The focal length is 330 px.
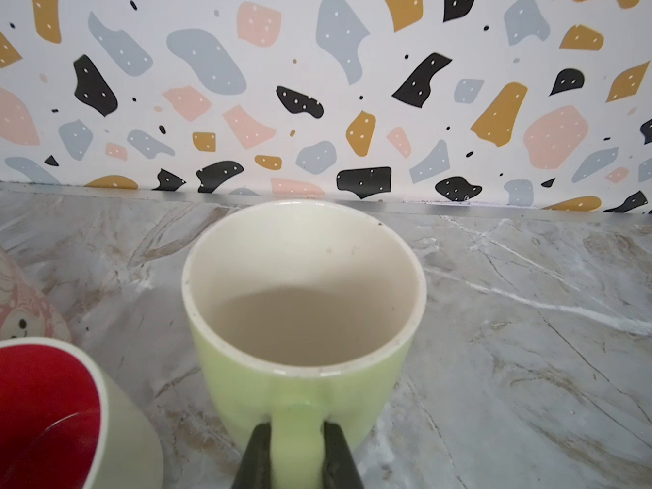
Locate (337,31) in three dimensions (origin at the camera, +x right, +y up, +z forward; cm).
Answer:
(0.7, 14.8, 25.0)

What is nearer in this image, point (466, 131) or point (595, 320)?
point (595, 320)

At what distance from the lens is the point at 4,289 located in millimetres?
143

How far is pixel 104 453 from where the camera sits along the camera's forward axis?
102 millimetres

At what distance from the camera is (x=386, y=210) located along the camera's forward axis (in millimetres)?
327

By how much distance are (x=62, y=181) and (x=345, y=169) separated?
11.24 inches

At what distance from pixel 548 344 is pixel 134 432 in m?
0.270

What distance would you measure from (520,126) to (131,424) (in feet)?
1.188

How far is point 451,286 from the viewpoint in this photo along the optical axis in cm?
27.2

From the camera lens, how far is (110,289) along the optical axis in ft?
0.759

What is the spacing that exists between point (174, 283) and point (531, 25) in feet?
1.060

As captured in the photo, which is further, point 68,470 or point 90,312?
point 90,312

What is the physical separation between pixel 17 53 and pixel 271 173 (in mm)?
212

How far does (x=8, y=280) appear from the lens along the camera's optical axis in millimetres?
147

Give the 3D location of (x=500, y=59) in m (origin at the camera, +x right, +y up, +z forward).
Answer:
(0.136, 0.136, 0.275)

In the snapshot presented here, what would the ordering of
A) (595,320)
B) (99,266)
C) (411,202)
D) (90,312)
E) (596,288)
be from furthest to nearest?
(411,202) > (596,288) > (595,320) > (99,266) > (90,312)

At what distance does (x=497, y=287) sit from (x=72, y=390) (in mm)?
294

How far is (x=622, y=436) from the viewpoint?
21.2cm

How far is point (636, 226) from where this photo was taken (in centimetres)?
34.7

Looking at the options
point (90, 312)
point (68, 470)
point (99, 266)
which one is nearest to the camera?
point (68, 470)

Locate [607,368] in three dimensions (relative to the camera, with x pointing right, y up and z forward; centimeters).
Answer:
(19.7, -8.2, 24.2)

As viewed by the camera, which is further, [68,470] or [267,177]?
[267,177]

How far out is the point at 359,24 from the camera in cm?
24.8
